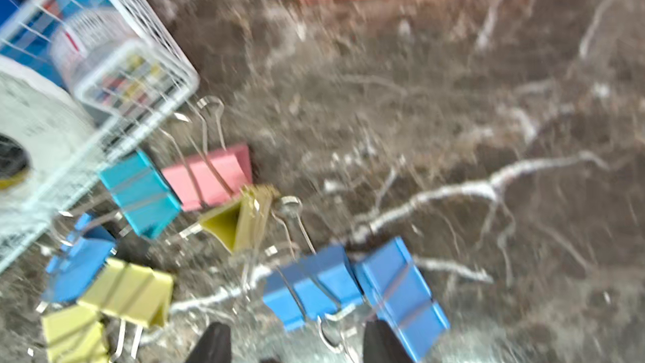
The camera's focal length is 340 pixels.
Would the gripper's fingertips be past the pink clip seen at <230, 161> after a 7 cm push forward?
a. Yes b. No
b.
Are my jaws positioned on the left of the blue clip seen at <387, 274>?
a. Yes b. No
a.
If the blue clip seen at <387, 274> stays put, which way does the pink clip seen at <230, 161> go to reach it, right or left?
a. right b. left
a.
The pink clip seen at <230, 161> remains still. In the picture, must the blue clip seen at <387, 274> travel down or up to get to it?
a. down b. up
b.
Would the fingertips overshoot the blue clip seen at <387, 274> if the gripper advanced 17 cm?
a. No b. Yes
b.
